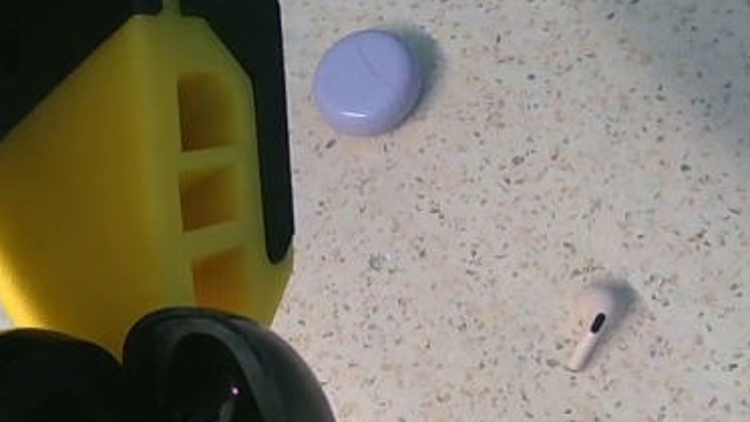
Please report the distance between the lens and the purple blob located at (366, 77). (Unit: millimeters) Close to 340 mm.
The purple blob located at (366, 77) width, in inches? Probably around 1.8 in.
